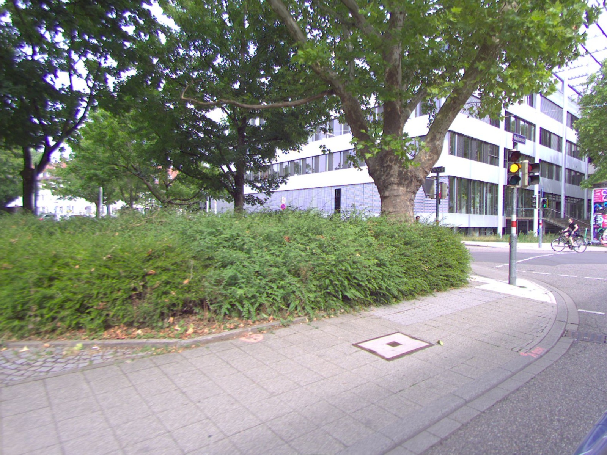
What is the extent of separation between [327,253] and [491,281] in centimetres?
504

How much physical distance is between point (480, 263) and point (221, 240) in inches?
417

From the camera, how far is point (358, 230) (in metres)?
7.37

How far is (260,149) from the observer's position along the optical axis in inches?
840

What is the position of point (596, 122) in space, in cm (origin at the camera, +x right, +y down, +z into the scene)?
(2364, -814, 2942)

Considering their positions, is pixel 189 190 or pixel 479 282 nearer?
pixel 479 282

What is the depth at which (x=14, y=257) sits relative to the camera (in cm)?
472

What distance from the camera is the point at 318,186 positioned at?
148 feet

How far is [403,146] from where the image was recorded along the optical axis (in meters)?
7.84

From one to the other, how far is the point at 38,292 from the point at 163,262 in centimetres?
133

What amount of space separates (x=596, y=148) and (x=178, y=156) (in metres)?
37.7

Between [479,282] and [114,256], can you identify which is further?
[479,282]

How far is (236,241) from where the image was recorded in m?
6.13

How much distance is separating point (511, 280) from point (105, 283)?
29.1ft

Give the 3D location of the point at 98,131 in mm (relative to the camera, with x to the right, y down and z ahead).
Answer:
(-11542, -5257, 21649)

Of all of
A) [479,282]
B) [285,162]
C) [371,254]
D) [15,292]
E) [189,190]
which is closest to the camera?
[15,292]

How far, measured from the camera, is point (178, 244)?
18.5ft

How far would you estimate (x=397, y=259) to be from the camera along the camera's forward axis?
654 centimetres

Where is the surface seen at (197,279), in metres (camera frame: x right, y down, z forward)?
(-1.44, 0.68, 5.17)

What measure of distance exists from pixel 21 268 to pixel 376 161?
6.37 meters

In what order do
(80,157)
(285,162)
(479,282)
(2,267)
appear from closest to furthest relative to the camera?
(2,267) → (479,282) → (80,157) → (285,162)

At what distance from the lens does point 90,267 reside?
15.4 feet

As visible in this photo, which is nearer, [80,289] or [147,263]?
[80,289]
